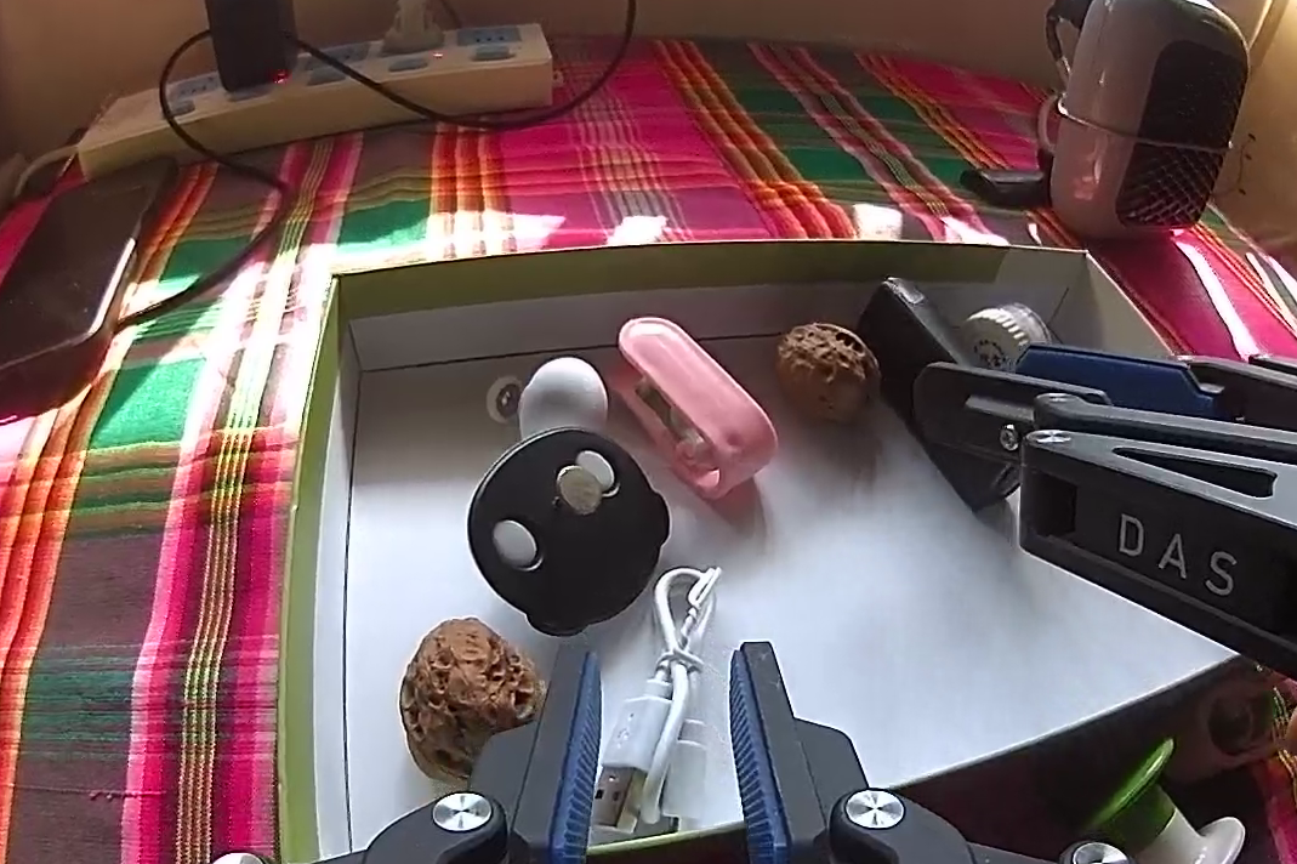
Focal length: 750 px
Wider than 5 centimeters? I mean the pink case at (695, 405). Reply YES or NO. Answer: NO
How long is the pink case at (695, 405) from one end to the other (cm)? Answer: around 4.9 centimeters
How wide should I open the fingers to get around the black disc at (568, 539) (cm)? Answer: roughly 4.1 centimeters
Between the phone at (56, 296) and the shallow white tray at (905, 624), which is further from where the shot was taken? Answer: The phone is further away.
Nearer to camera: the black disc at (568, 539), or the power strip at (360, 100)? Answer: That's the black disc.
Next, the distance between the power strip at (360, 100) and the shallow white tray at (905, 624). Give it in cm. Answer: Best guess: 32.5 centimeters.
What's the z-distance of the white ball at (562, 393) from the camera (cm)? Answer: Roughly 17.1 centimeters from the viewpoint.
